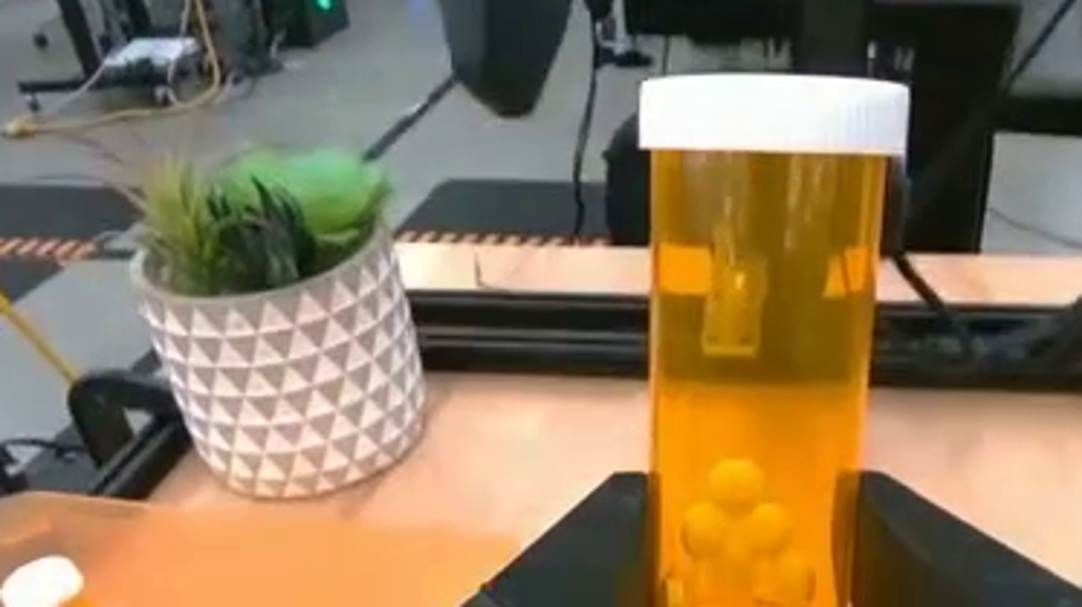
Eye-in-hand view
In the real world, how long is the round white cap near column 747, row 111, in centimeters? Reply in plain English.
The actual length of the round white cap near column 747, row 111 is close to 2.5 centimetres.
